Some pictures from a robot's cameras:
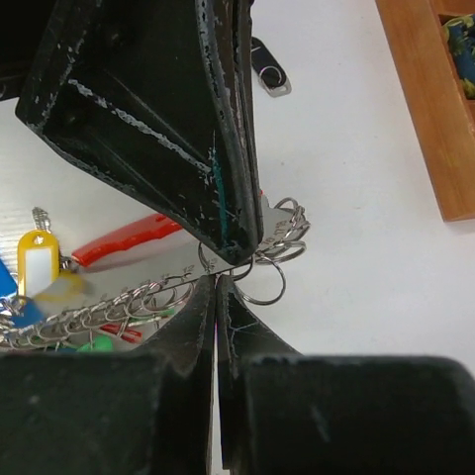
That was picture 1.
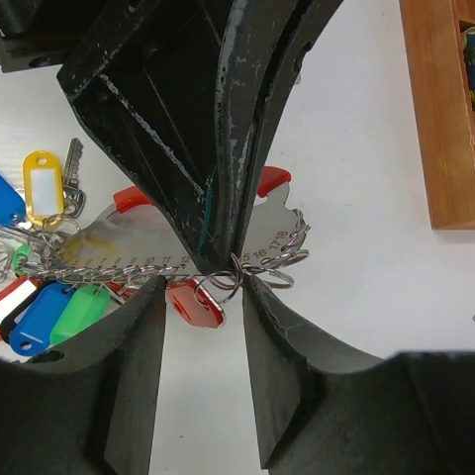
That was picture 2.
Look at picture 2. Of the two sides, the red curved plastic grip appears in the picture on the left.
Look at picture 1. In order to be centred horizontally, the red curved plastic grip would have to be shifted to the right.
